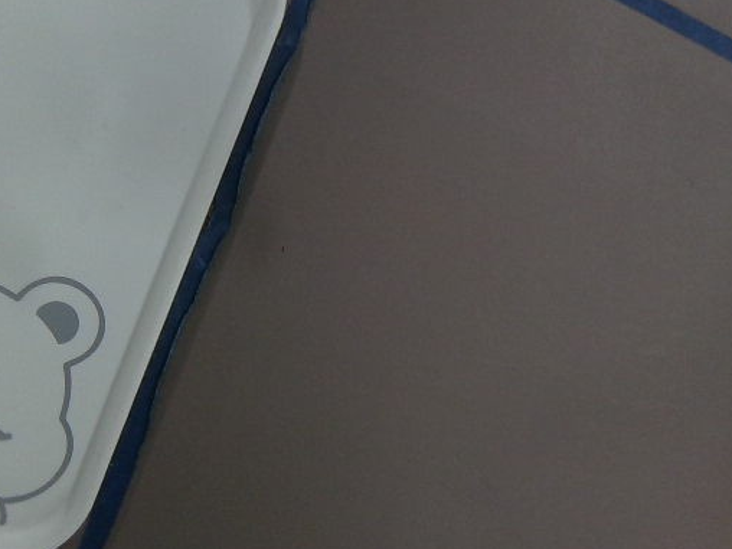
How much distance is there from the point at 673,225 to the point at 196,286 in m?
0.218

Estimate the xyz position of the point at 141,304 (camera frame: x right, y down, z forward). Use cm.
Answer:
(-8.9, 1.2, 26.6)

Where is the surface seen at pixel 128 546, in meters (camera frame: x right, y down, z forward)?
(-0.097, 0.112, 0.270)

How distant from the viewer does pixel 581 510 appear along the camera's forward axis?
31.1 centimetres

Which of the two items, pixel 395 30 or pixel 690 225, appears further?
pixel 690 225

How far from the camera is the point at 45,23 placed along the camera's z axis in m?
0.256

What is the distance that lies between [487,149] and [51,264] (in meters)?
0.186

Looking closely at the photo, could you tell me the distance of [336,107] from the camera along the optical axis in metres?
0.281

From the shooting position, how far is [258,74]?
0.270 metres

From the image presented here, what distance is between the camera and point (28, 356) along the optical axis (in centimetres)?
25.9

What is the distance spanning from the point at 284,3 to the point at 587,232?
163mm

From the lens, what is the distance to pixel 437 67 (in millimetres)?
289

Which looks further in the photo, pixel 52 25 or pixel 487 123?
pixel 487 123

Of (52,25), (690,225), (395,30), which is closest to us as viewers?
(52,25)

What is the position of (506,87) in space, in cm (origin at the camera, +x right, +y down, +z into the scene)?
(6.1, -8.2, 29.5)

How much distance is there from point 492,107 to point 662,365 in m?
0.145

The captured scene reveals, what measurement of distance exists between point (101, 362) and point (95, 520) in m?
0.065

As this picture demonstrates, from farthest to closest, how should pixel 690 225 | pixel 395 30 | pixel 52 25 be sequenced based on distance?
pixel 690 225 → pixel 395 30 → pixel 52 25

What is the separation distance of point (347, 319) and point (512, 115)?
114mm

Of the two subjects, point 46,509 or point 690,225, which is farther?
point 690,225

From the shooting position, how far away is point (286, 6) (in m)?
0.275

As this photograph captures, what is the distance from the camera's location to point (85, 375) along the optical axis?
262 millimetres

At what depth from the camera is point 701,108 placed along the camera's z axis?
1.032 ft
